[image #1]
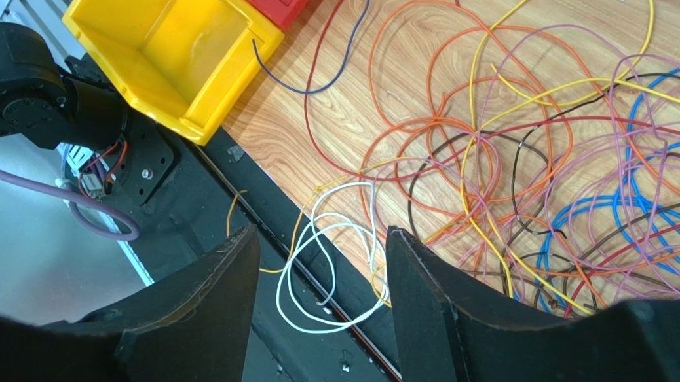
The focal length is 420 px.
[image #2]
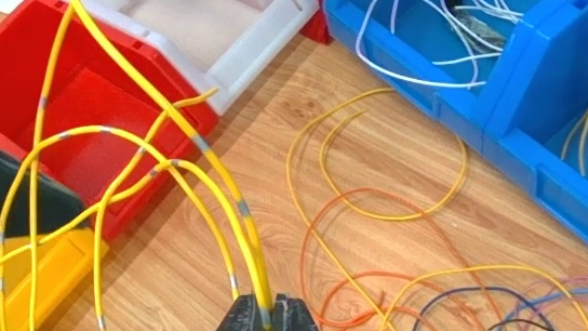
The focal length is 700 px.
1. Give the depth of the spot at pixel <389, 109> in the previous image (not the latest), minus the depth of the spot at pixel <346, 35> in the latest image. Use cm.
-17.5 cm
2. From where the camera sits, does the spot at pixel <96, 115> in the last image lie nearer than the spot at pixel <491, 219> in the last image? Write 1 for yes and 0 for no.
0
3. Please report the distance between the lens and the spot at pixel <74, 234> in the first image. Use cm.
45.9 cm
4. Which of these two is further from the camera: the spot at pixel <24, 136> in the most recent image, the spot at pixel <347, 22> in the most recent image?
The spot at pixel <24, 136> in the most recent image
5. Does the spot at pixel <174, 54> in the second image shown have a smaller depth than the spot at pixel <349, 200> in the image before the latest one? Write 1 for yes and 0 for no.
0
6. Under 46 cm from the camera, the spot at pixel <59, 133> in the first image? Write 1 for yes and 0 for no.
1
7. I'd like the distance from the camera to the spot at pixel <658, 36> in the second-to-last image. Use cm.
26.0 cm
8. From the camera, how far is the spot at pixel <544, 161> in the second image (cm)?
40.7 cm
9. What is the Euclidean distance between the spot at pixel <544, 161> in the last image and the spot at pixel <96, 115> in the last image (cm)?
35.0 cm
